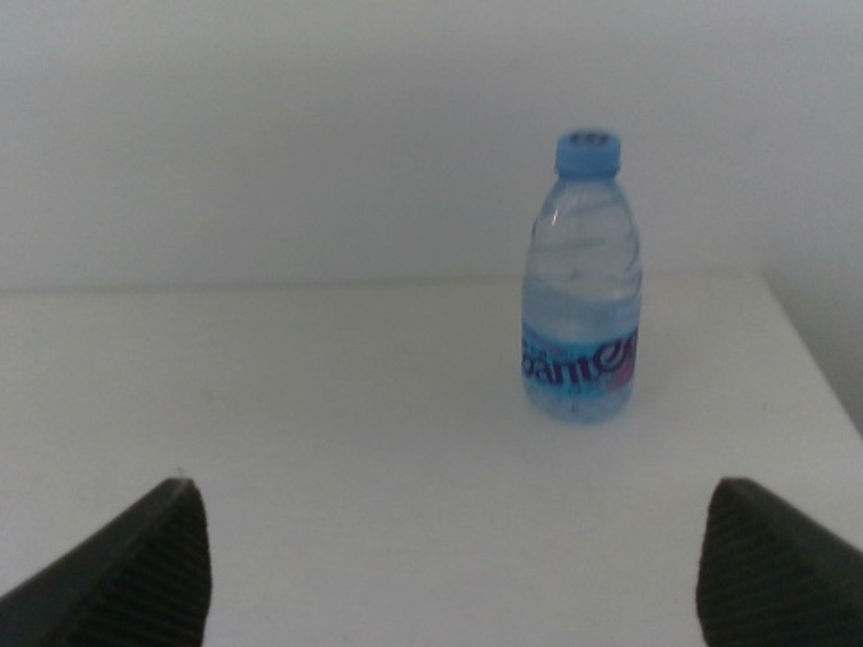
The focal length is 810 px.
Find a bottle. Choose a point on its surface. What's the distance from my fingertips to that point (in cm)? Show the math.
Where the fingertips would meet: pixel (450, 546), depth ≈ 11.9 cm
Bottle: pixel (585, 272), depth ≈ 42.1 cm
Ahead = object depth - fingertip depth = 42.1 - 11.9 = 30.2 cm
Right of the fingertips ≈ 8.9 cm
Down from the fingertips ≈ -6.1 cm
Straight-line distance = √(ahead² + right² + down²) = √(30.2² + 8.9² + (-6.1)²) = 32.1 cm
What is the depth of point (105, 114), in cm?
56.6
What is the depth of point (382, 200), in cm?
59.2
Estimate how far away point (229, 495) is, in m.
0.435
